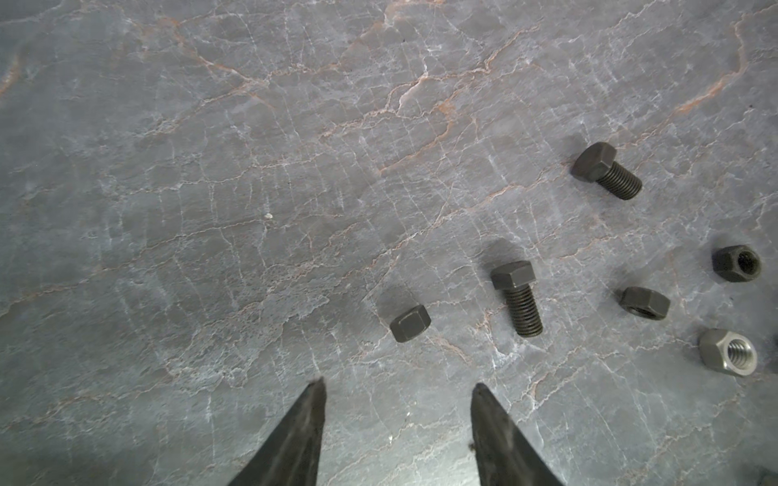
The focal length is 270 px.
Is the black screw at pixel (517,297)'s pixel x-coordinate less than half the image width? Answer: No.
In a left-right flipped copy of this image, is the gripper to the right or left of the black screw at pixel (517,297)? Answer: Right.
